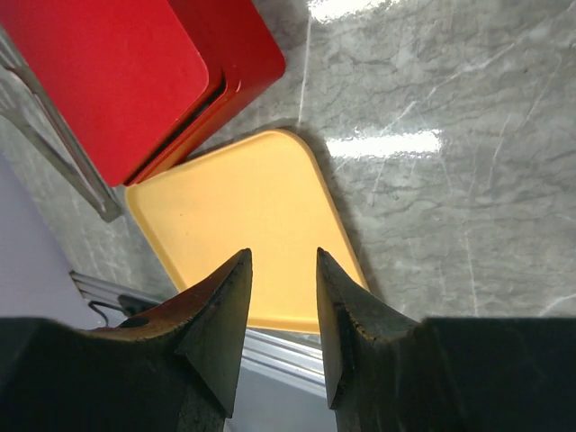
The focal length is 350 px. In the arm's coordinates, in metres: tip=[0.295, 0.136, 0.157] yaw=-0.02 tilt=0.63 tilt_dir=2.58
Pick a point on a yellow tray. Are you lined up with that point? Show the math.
Yellow tray: pixel (255, 193)
Going straight down, the gripper lands at: (397, 147)
Offset right in the picture ≈ -0.131 m
Offset up in the picture ≈ -0.074 m
Picture right, in the arm's axes = (cos(yaw), sin(yaw)) = (cos(-0.02), sin(-0.02)) = (1.000, -0.020)
Picture up, in the arm's axes = (-sin(yaw), cos(yaw)) = (0.020, 1.000)
Move = offset right * picture right + offset up * picture up = -0.131 * (1.000, -0.020) + (-0.074) * (0.020, 1.000) = (-0.132, -0.071) m
Target = tip + move = (0.295, 0.136) + (-0.132, -0.071) = (0.163, 0.065) m
Length of the move = sqrt((-0.132)^2 + (-0.071)^2) = 0.150 m
Lined up (within 0.02 m)? 0.150 >= 0.02, so no
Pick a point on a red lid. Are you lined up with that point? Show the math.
Red lid: pixel (119, 65)
Going straight down, the gripper lands at: (397, 147)
Offset right in the picture ≈ -0.191 m
Offset up in the picture ≈ 0.050 m
Picture right, in the arm's axes = (cos(yaw), sin(yaw)) = (cos(-0.02), sin(-0.02)) = (1.000, -0.020)
Picture up, in the arm's axes = (-sin(yaw), cos(yaw)) = (0.020, 1.000)
Move = offset right * picture right + offset up * picture up = -0.191 * (1.000, -0.020) + 0.050 * (0.020, 1.000) = (-0.190, 0.054) m
Target = tip + move = (0.295, 0.136) + (-0.190, 0.054) = (0.105, 0.190) m
Length of the move = sqrt((-0.190)^2 + 0.054^2) = 0.198 m
Lined up (within 0.02 m)? 0.198 >= 0.02, so no
